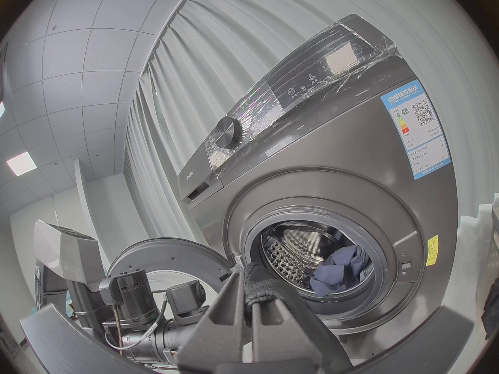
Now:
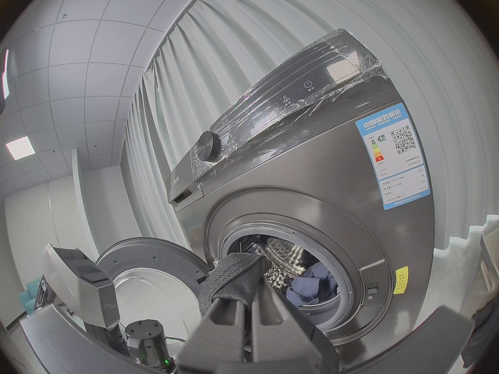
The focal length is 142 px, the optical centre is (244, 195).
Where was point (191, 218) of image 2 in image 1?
[208, 213]
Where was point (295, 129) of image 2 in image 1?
[324, 106]
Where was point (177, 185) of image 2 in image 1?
[191, 181]
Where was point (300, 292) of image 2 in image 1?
[325, 280]
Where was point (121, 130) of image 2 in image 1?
[121, 137]
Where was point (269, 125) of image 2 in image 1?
[296, 103]
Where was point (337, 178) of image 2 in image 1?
[369, 151]
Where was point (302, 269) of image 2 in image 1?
[321, 259]
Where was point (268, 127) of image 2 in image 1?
[295, 105]
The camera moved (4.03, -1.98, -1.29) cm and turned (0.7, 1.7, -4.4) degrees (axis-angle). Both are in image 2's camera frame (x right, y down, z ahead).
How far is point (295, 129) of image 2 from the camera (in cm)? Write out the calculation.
Same point in image 1: (324, 106)
Lens distortion: too large to triangulate
Estimated depth ≈ 16.9 cm
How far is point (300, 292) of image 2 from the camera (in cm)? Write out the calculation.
Same point in image 1: (325, 280)
Lens distortion: too large to triangulate
Estimated depth ≈ 36.5 cm
